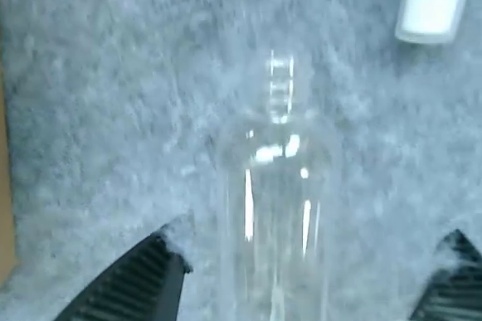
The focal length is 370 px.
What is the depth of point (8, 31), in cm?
12.9
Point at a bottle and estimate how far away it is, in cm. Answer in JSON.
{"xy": [278, 156], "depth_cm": 14.0}
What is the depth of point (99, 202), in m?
0.161
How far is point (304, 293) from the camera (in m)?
0.179
